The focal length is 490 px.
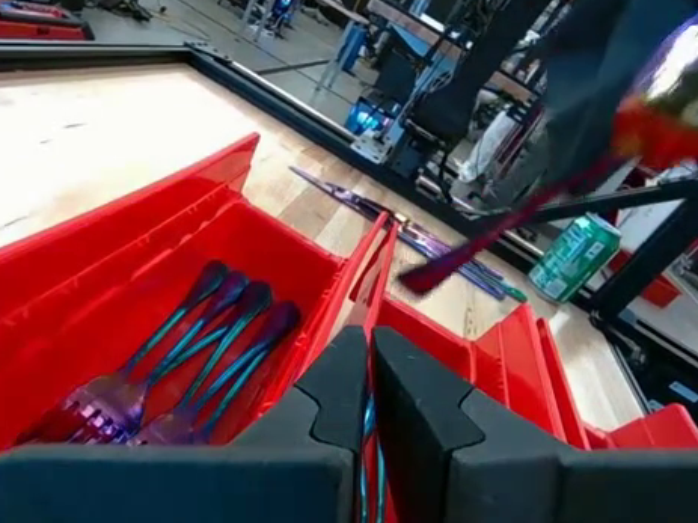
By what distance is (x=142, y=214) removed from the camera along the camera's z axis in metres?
0.208

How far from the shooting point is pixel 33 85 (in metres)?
0.446

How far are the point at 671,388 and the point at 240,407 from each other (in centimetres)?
76.8

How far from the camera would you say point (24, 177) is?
1.104 ft

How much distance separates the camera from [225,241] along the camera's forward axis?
14.02 inches

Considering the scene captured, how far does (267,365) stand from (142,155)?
0.851 ft

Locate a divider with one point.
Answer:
(382, 273)

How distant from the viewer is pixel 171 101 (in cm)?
59.5

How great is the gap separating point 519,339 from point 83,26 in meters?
2.385

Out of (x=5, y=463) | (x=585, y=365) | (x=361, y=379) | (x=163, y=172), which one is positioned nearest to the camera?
(x=5, y=463)

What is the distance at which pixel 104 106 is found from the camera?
49.2 cm

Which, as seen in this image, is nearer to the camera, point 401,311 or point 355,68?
point 401,311

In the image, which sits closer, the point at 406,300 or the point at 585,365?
the point at 406,300

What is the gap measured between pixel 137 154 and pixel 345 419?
0.447 metres

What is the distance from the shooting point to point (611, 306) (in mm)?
761

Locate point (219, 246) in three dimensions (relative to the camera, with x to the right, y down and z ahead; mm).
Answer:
(-96, -11, 355)

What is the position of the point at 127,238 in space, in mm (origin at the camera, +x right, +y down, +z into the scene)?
(-96, -10, 205)

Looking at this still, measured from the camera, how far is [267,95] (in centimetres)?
77.0
